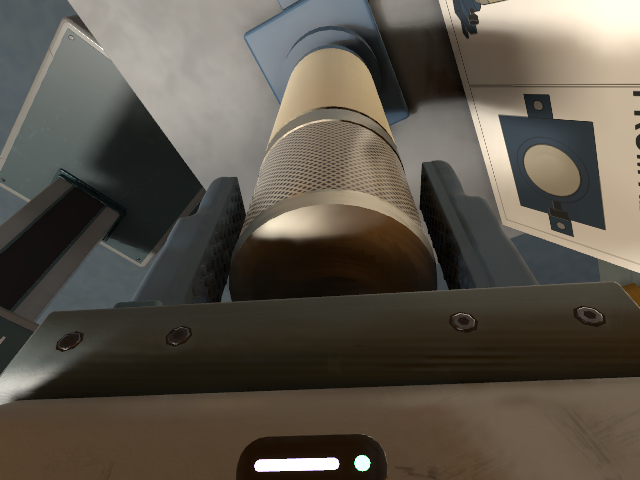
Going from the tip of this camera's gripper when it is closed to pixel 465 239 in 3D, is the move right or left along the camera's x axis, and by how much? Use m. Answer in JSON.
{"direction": "right", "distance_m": 0.036}

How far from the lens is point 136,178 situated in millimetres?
1010

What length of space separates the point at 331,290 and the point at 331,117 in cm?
7.1

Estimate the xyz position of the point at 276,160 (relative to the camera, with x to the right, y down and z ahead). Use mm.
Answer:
(-14, -26, 132)

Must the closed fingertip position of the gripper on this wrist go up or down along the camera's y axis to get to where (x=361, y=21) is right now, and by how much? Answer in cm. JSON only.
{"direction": "up", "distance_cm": 13.4}

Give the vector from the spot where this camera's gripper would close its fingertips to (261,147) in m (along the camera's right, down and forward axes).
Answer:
(-0.055, -0.062, 0.194)

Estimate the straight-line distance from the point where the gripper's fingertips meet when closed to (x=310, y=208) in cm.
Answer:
6.7

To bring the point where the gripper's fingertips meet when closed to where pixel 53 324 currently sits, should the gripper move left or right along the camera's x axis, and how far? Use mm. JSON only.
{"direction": "left", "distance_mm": 56}

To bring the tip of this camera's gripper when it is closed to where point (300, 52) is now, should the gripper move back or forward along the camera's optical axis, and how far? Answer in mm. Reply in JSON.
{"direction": "forward", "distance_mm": 118}

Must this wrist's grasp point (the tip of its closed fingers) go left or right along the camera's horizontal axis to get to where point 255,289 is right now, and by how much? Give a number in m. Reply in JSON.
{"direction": "left", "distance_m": 0.021}

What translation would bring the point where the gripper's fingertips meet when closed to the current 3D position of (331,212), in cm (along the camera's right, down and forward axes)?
(-0.1, 1.3, -6.6)

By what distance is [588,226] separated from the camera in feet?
0.99

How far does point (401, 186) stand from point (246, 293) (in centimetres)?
5.5

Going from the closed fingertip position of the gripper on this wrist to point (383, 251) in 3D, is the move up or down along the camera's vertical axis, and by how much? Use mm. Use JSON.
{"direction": "down", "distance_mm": 22}

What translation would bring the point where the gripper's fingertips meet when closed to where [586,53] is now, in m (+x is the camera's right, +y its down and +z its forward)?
(0.143, -0.083, 0.062)

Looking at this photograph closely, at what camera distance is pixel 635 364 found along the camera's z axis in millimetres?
60

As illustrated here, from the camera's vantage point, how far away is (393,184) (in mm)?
116

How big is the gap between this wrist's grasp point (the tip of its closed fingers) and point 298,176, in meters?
0.05

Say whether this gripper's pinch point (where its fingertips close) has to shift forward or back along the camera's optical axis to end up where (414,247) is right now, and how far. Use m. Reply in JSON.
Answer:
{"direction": "back", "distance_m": 0.061}

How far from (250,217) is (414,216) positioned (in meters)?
0.04
